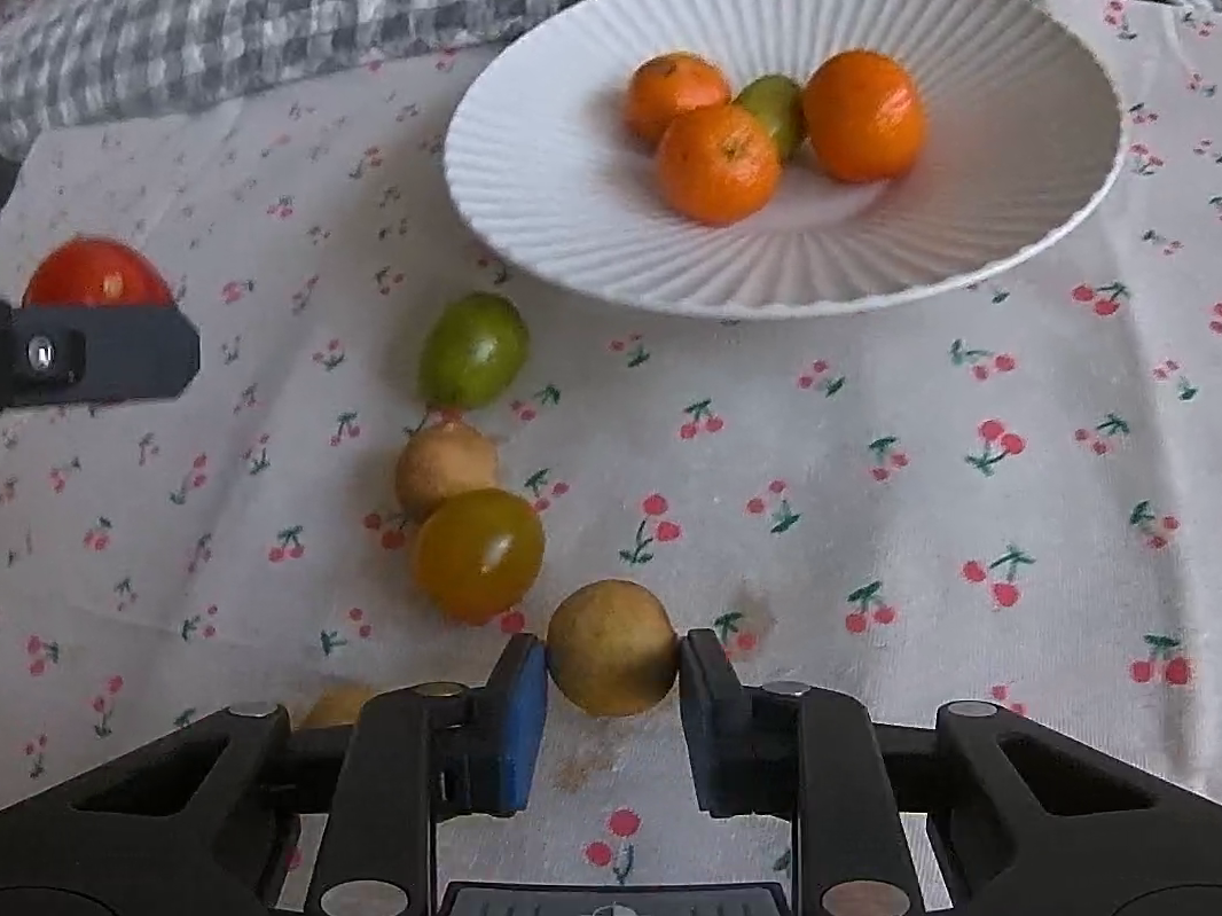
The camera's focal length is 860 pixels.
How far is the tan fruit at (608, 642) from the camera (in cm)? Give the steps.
Actual size ~ 2.3 cm
Edges: (581, 587), (643, 711)
Size in the image = sqrt((643 - 581)**2 + (711 - 587)**2) = 139 px
Distance = focal length * actual size / size in the image = 860 * 2.3 / 139 = 14.2 cm
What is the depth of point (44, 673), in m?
0.219
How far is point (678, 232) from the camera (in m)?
0.250
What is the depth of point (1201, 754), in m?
0.141
